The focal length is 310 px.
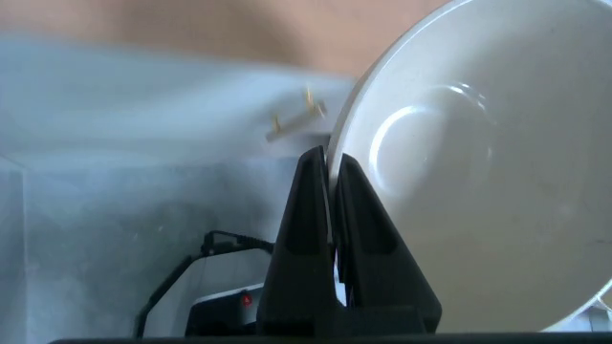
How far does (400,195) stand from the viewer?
0.525ft

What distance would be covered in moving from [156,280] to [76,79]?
73.5 centimetres

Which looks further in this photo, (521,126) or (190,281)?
(190,281)

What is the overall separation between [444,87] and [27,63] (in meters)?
0.262

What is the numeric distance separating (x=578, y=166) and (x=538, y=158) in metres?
0.016

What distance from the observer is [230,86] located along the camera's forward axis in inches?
11.88

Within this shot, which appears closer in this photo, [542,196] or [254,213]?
[542,196]

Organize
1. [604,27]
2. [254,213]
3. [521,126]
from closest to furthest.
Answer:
[604,27], [521,126], [254,213]

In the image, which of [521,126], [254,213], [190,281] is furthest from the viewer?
[254,213]

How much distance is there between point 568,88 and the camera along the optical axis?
13.7 centimetres

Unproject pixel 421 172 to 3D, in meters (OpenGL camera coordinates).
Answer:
(0.060, 0.001, -0.161)

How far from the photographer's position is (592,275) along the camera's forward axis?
134mm

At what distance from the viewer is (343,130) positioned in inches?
3.91

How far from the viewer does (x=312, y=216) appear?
8.4 centimetres

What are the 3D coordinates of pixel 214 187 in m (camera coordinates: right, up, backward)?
(-0.268, -0.037, -0.925)

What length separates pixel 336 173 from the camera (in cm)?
9.9

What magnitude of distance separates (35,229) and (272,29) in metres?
0.810

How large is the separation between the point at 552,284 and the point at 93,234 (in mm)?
899

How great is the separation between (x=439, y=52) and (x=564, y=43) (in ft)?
0.166

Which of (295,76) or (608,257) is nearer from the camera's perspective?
(608,257)

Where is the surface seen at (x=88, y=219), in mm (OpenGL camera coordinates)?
(-536, -110, -764)

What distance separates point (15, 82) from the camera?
0.781 feet

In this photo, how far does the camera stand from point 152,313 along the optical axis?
2.098 ft
